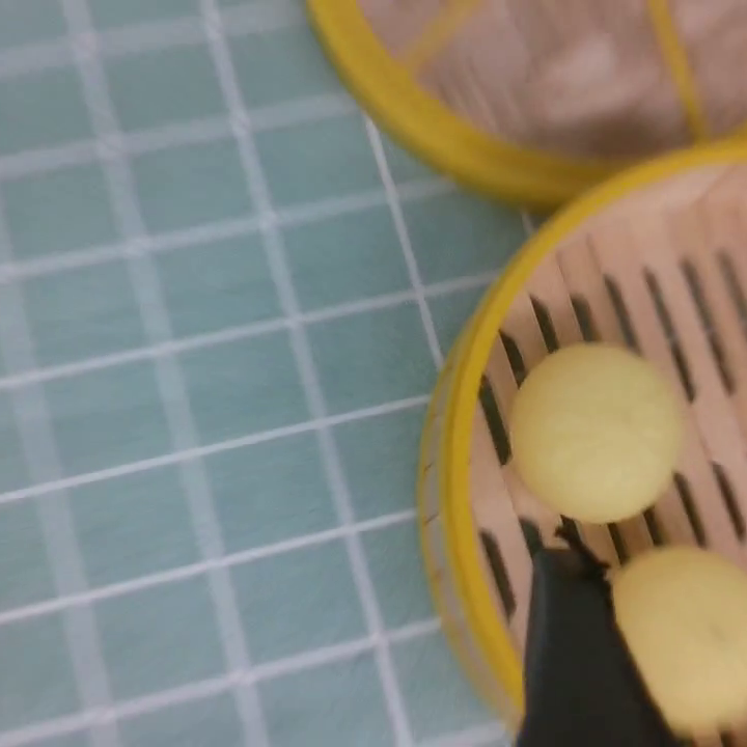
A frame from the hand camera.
how wide the yellow bun @ (596, 413) is? Roughly is fine. Tell me briefly.
Around 5 cm, I'd say.
Guess how far the basket @ (535, 91) is from the lens. Roughly is fine. Tell me briefly.
Depth: 35 cm.
